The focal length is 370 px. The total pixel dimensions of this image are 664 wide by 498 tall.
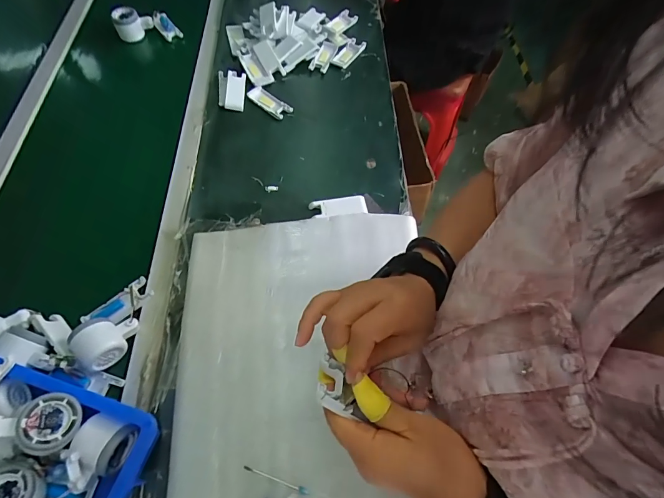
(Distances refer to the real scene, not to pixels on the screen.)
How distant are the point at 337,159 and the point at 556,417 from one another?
2.092 ft

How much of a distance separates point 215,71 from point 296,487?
0.787 meters

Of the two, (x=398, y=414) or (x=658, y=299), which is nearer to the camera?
(x=658, y=299)

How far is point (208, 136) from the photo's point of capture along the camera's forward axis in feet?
2.430

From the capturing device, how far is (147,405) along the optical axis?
0.495 metres

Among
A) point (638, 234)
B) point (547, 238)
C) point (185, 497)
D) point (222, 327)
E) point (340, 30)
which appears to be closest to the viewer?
point (638, 234)

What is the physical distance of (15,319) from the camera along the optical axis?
0.518 metres

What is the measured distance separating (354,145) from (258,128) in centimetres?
20.1

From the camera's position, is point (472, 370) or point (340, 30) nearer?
point (472, 370)

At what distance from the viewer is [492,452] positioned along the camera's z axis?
0.797ft

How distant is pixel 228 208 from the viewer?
66.9 cm

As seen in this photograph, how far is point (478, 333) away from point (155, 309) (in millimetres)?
475

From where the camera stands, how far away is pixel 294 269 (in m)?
0.602

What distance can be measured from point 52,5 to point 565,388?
1743 millimetres

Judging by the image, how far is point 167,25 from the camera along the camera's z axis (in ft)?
2.886

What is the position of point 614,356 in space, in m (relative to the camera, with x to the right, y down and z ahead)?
(0.149, 0.056, 0.194)

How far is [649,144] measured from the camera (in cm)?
21.7

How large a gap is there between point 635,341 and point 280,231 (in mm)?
508

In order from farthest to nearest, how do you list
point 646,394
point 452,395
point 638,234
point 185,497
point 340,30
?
point 340,30 > point 185,497 > point 452,395 > point 638,234 > point 646,394

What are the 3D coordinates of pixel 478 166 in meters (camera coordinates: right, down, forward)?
(0.661, -0.369, 1.651)

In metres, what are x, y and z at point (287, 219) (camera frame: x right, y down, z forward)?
(-0.079, -0.051, 0.649)

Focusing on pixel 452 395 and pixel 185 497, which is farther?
pixel 185 497

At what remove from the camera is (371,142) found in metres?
0.770
